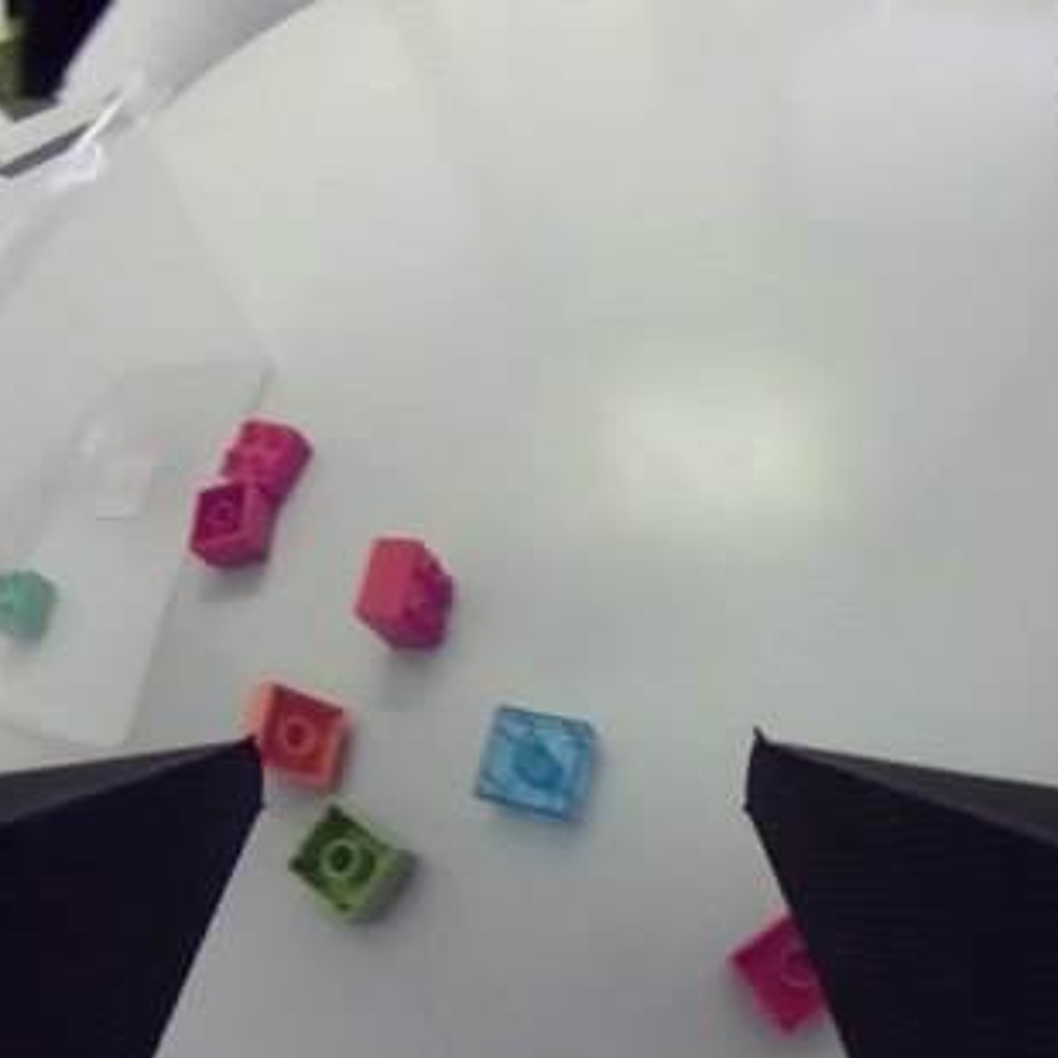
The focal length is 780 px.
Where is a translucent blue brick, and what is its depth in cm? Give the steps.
Location: (539, 758)
Edge pixels: (486, 750), (590, 774)
Apparent size = √((590 − 486)² + (774 − 750)²) = 107 px
Real size ≈ 3.5 cm
Distance = focal length × real size ÷ apparent size = 780 × 3.5 ÷ 107 = 25.5 cm
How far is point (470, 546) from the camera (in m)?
0.314
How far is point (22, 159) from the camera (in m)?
0.308
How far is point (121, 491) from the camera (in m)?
0.293
